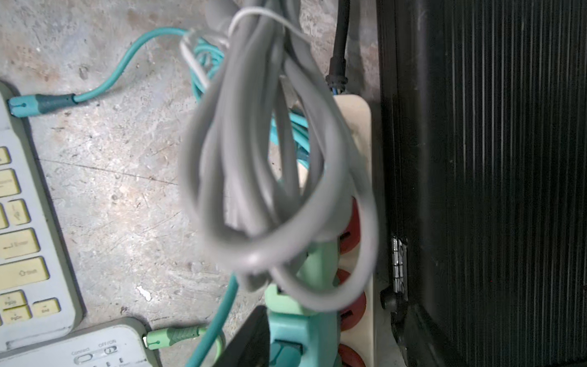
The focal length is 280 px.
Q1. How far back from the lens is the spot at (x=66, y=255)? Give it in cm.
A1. approx. 20.1 cm

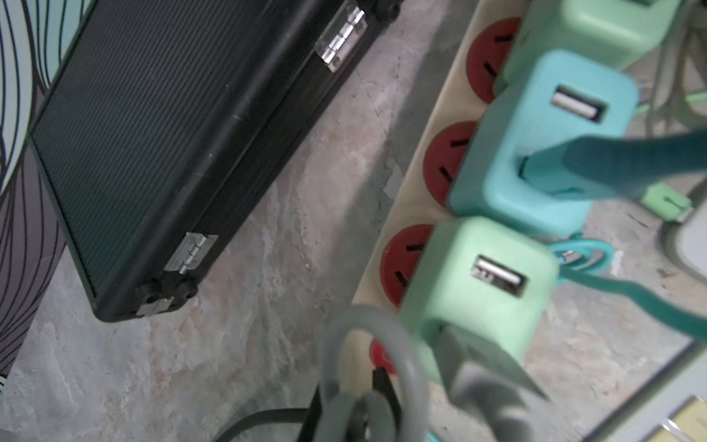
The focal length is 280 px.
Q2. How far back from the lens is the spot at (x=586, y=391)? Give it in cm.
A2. approx. 13.0 cm

